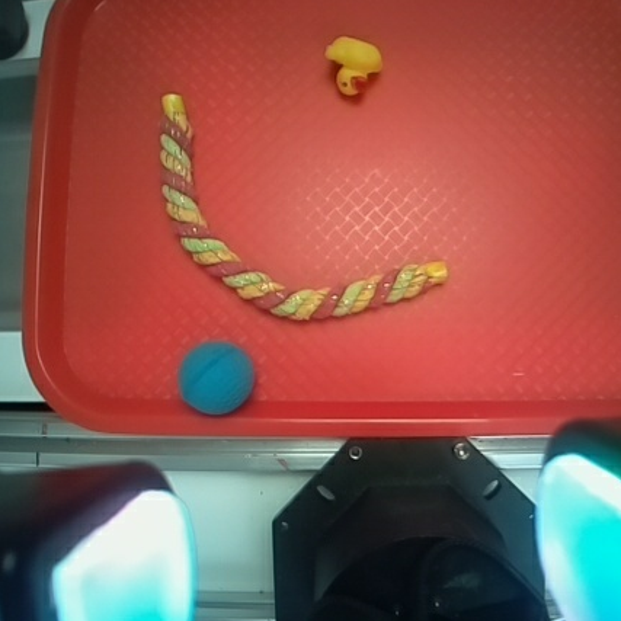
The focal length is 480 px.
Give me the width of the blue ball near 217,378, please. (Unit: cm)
Around 3.9 centimeters across.

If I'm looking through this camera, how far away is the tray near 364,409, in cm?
Maybe 27.4 centimeters.

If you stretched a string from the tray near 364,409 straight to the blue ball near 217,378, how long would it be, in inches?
They're about 3.3 inches apart.

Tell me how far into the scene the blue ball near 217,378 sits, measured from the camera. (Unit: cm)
24.5 centimeters from the camera.

